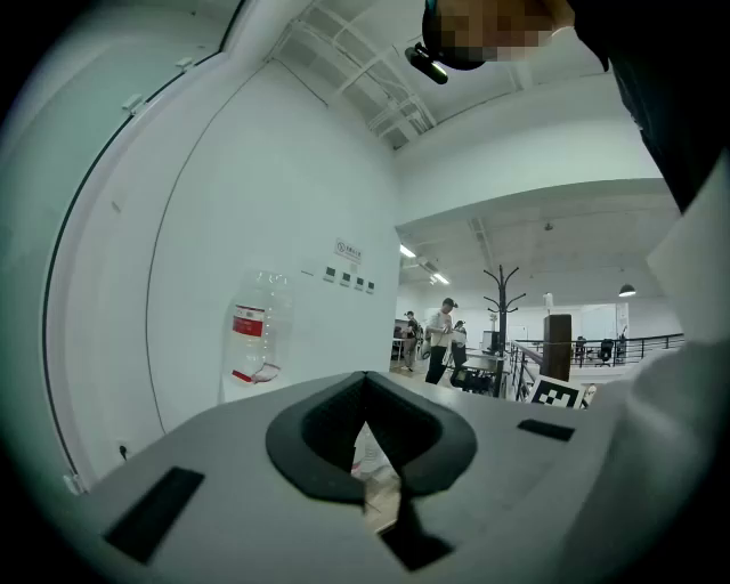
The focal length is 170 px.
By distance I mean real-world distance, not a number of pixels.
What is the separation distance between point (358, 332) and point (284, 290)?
709 millimetres

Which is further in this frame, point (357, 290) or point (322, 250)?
point (357, 290)

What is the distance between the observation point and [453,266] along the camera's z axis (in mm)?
5045

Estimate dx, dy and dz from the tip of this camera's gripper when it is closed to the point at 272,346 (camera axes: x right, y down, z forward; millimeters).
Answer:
(-382, 176, 527)

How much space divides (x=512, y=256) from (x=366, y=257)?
504.0cm

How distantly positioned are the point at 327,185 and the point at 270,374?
1.223m

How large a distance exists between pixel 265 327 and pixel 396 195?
1.845 metres

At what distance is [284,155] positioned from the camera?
0.866 m

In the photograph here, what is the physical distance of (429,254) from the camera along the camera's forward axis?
4767 millimetres

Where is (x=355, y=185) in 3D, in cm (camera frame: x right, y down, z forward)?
(-6.9, -88.1, 131.1)

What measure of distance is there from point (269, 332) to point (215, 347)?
288 mm

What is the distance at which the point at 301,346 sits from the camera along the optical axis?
91.0cm

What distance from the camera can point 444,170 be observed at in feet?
4.545

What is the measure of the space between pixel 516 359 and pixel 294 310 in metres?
4.122

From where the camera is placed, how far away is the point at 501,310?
1.149m

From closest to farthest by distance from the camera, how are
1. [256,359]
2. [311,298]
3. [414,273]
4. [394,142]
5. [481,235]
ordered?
[256,359]
[311,298]
[394,142]
[481,235]
[414,273]

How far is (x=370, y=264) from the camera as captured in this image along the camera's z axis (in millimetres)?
1383

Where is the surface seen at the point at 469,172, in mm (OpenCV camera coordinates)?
(929, -1034, 1197)

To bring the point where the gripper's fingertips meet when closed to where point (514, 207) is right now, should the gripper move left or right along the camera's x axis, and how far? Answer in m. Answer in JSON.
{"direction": "right", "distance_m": 1.200}

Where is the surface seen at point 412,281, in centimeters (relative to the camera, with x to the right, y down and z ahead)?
(148.5, -27.6, 510.8)

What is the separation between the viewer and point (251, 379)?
55.0 cm

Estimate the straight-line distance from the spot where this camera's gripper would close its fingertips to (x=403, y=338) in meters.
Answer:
4.480

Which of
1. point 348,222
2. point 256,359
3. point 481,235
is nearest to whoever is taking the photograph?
point 256,359

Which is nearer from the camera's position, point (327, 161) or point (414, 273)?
point (327, 161)

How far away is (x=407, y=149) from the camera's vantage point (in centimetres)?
180.2

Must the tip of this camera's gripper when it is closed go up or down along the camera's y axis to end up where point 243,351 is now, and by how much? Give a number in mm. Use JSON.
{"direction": "down", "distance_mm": 173}

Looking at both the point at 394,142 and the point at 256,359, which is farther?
the point at 394,142
